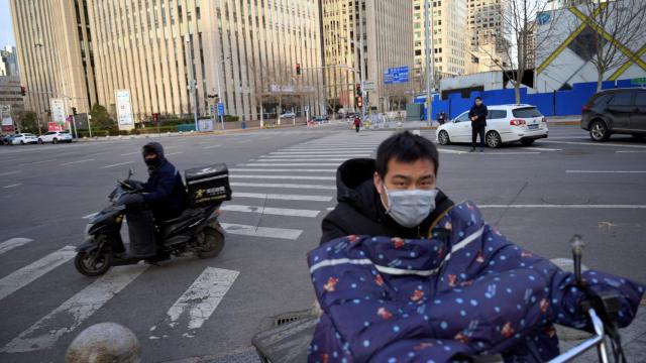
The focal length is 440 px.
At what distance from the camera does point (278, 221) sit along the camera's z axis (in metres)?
7.62

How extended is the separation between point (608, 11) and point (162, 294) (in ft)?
111

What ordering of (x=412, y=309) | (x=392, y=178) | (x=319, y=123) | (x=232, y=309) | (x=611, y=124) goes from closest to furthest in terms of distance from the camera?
(x=412, y=309)
(x=392, y=178)
(x=232, y=309)
(x=611, y=124)
(x=319, y=123)

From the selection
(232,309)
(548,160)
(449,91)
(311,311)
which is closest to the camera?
(311,311)

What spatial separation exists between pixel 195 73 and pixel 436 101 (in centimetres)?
4955

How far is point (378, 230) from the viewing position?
2.21 metres

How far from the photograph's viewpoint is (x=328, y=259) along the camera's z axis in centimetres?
197

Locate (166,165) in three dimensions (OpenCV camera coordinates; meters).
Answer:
(-1.97, -0.20, 5.55)

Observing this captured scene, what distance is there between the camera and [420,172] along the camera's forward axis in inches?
86.3

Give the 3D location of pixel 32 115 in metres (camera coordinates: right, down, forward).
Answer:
(-50.12, -11.42, 76.44)

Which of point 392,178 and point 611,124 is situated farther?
point 611,124

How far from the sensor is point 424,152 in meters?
2.16

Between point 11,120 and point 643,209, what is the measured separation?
7478cm

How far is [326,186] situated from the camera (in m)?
10.6

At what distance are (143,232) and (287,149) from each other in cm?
1635

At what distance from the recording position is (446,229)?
2096 mm

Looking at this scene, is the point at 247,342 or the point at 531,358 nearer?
the point at 531,358

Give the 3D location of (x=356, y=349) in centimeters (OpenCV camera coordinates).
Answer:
(13, 64, 167)

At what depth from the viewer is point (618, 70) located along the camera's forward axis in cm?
3244

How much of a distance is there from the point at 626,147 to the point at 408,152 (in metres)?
14.7

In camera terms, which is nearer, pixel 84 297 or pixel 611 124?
pixel 84 297

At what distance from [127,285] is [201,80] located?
76.3 metres

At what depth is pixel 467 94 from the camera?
4297 centimetres
